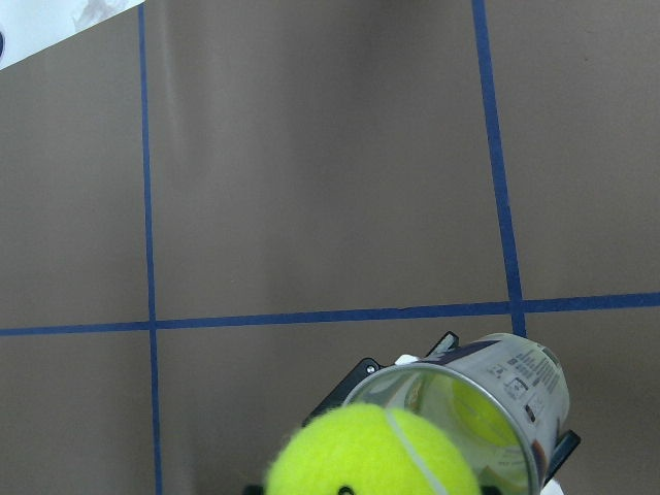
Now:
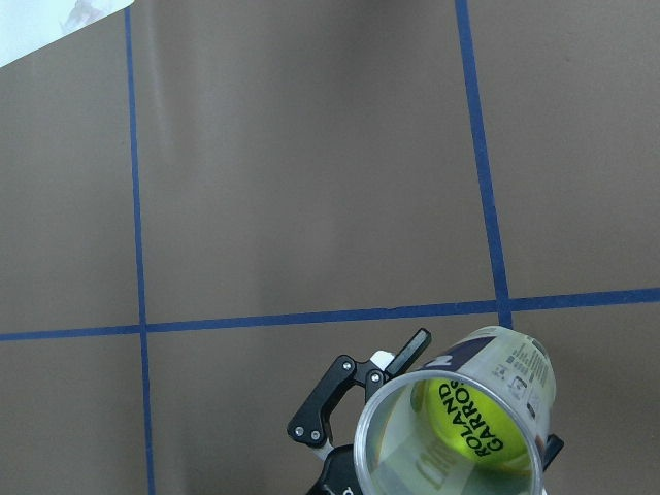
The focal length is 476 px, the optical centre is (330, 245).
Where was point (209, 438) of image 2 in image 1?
[217, 436]
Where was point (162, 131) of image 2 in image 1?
[174, 128]
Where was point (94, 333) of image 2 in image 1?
[103, 329]
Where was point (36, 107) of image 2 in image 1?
[49, 103]
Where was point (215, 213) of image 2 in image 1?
[226, 211]
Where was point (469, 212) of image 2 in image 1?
[483, 213]
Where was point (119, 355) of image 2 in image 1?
[128, 351]
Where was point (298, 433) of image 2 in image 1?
moved
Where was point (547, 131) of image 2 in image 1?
[563, 131]
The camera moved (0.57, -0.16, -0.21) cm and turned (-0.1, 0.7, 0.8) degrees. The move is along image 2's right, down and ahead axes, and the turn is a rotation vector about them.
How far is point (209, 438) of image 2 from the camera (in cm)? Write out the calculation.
Match in image 1: (217, 436)
Lens distortion: small
With the camera's turn undone = (217, 436) rotated by (0.1, -0.7, -0.8) degrees = (214, 437)
Shift in x = 214 - 209 = 5 px, too small to triangulate
Estimated depth ≈ 50.9 cm
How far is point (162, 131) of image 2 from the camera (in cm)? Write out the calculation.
Match in image 1: (174, 128)
Lens distortion: small
With the camera's turn undone = (174, 128) rotated by (0.1, -0.7, -0.8) degrees = (166, 129)
Shift in x = 166 - 162 = 4 px, too small to triangulate
Estimated depth ≈ 56.2 cm
